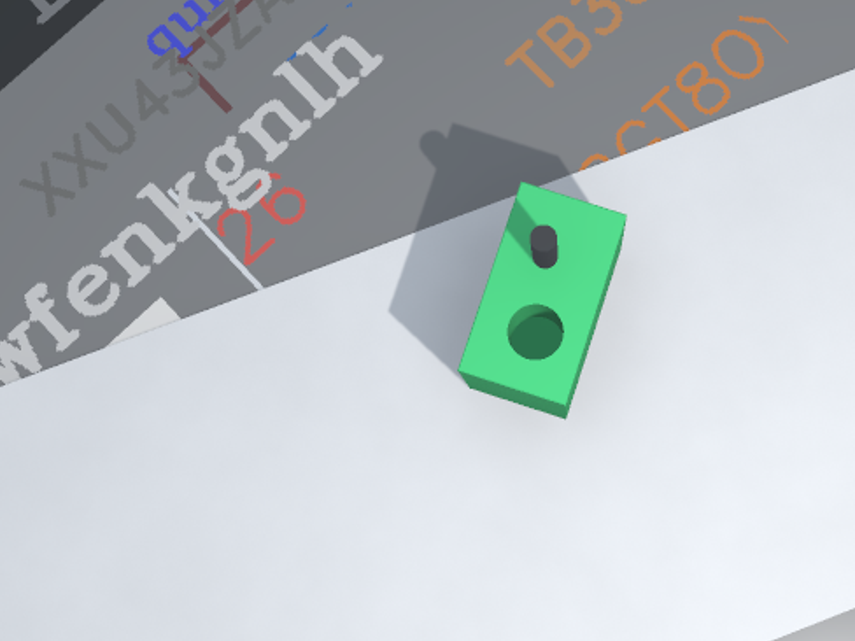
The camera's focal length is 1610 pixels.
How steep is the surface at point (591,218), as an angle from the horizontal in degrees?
0
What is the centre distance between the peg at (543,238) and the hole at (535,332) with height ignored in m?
0.03
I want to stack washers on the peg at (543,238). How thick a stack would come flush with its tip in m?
0.04
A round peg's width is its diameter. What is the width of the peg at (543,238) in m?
0.01
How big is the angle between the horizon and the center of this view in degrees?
81
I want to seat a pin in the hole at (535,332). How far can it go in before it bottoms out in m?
0.04
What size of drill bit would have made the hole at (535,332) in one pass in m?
0.02
